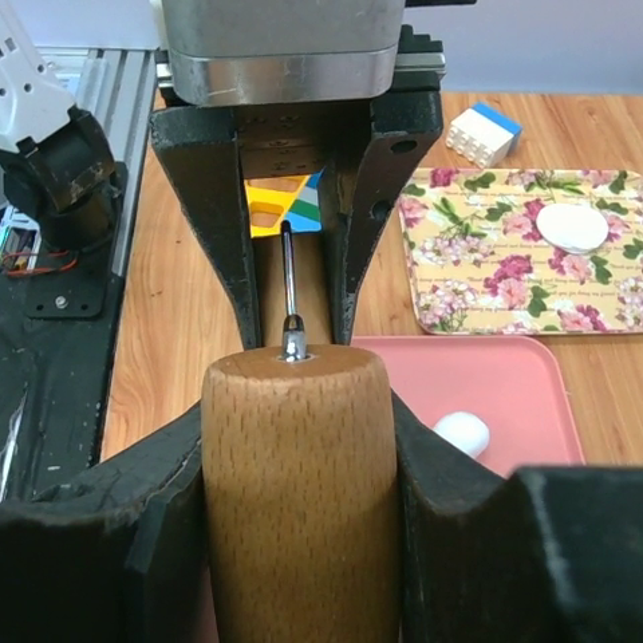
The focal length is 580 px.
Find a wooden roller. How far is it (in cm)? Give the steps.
Position in the image: (300, 442)
Edge pixels: (206, 500), (396, 491)
Apparent size = sqrt((396 - 206)^2 + (500 - 491)^2) = 190 px
True size ≈ 2.9 cm
Distance = focal length * true size / apparent size = 580 * 2.9 / 190 = 8.9 cm
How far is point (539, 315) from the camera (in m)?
0.562
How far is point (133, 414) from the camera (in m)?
0.486
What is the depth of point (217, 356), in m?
0.520
